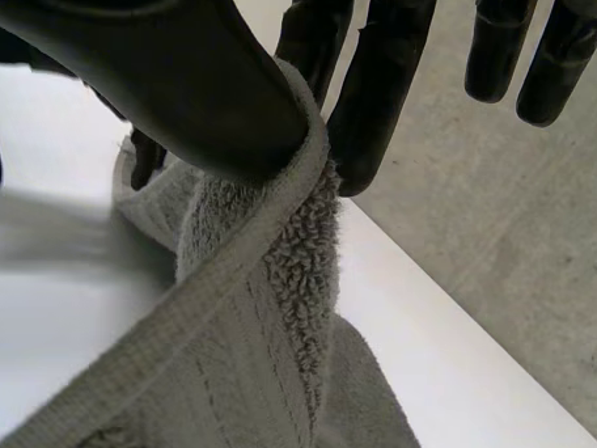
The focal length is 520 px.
What is the depth value of point (x=447, y=173)? Roughly is fine. Answer: 31 in from the camera.
distance camera point (x=439, y=139)
Roughly is fine. Answer: The depth is 31 in.
Guess how far point (x=596, y=165) is from the lens. Roughly is fine. Answer: Close to 25 in.
What's the camera depth reading for point (x=490, y=182)? Roughly is fine. Answer: I'd say 29 in.
How far back from the lens is point (x=17, y=157)? Roughly is fine. Answer: It's about 19 in away.
Tell me the distance from the viewpoint to point (x=18, y=89). Roughly is fine. Answer: That's 23 in.
is the camera less than 60 in away from point (x=398, y=307)
Reply YES or NO. Answer: YES.
